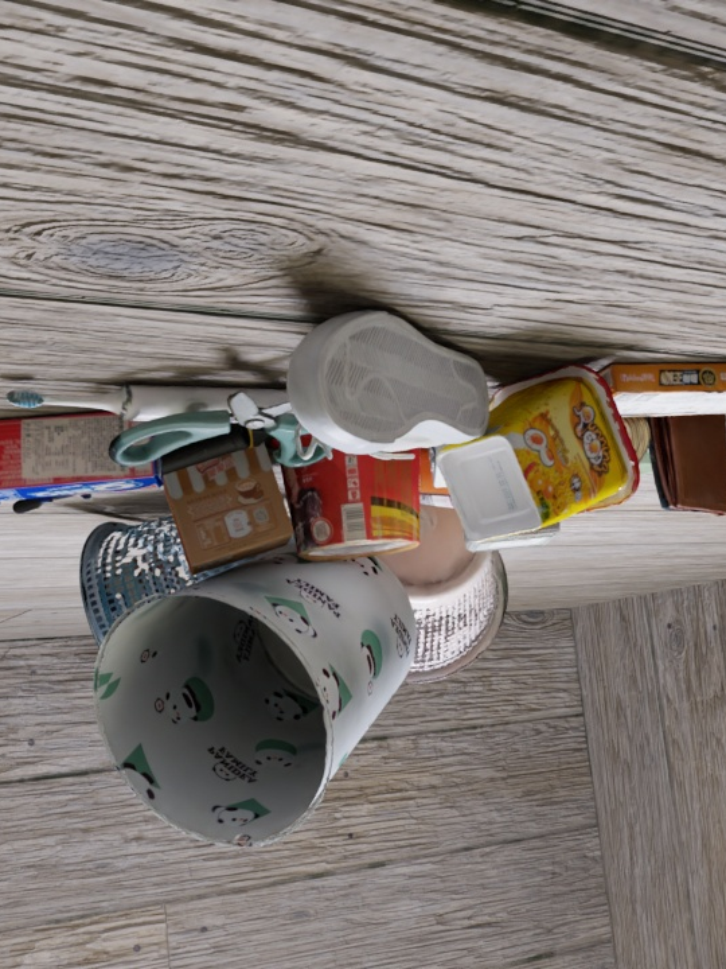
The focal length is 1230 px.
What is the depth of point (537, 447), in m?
0.883
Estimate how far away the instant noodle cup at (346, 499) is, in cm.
109.4
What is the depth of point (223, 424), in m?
0.907
